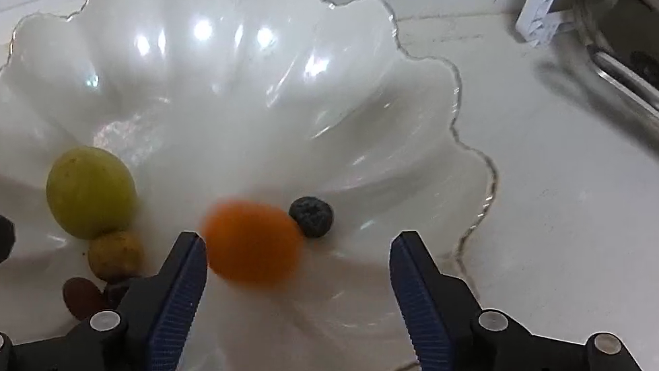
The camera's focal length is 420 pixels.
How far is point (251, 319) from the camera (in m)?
0.183
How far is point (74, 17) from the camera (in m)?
0.238
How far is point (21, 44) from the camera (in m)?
0.217
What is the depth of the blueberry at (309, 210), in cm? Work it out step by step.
Physical size ≈ 2.2 cm
Endpoints: (300, 197), (325, 233)
Apparent size = √((325 − 300)² + (233 − 197)²) = 44 px
Depth = focal length × physical size / apparent size = 420 × 2.2 / 44 = 21.0 cm
